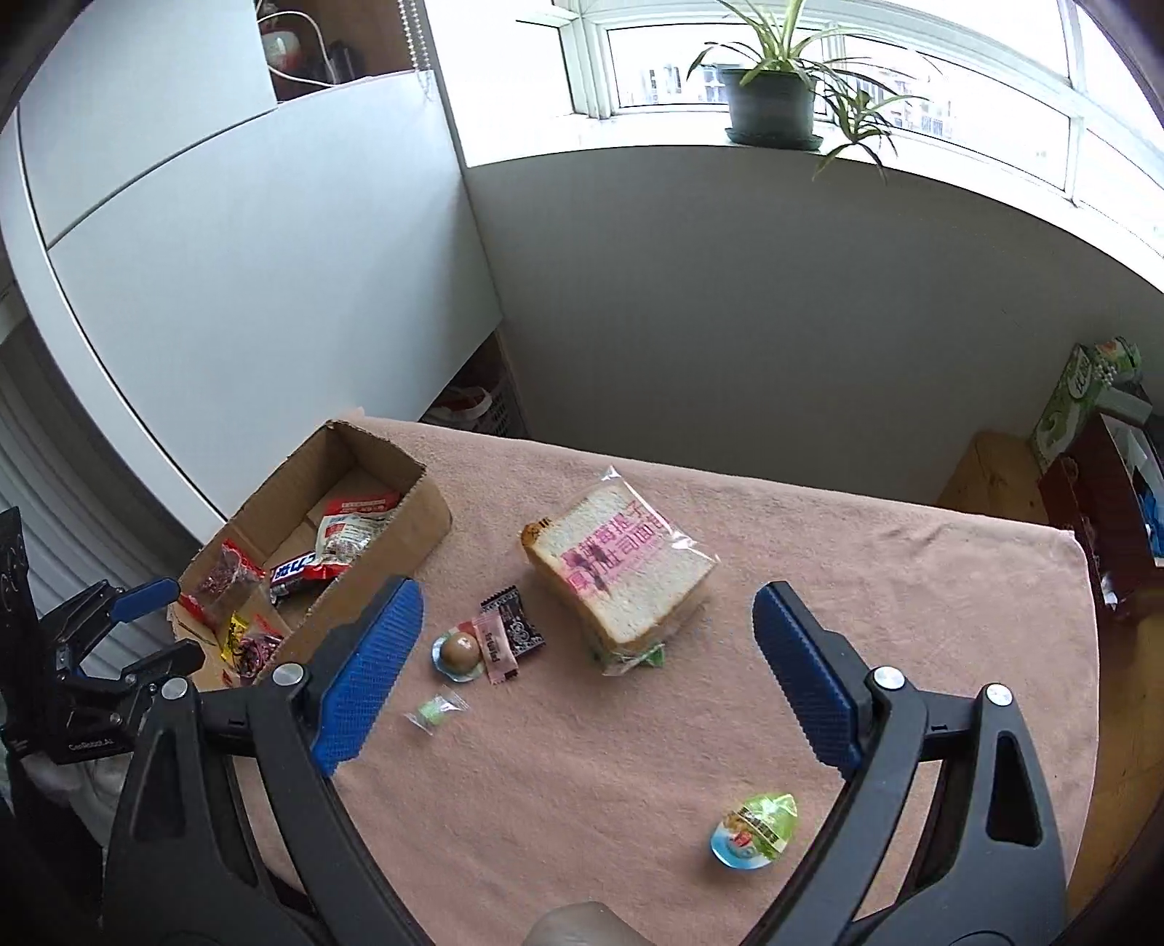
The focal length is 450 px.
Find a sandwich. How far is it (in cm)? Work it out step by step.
Pixel: (618, 568)
Opposite edges: (571, 605), (676, 528)
Size in pixels = √((676 - 571)² + (605 - 528)²) = 130 px
Actual size ≈ 8.0 cm
Distance from the camera = focal length × actual size / size in pixels = 450 × 8.0 / 130 = 27.7 cm
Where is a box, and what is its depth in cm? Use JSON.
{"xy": [407, 524], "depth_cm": 30.2}
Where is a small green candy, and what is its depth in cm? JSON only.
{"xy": [437, 709], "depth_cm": 25.0}
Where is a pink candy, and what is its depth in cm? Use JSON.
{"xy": [495, 648], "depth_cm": 26.9}
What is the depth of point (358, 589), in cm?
27.5
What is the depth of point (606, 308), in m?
0.756
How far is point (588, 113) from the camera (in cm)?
104.6
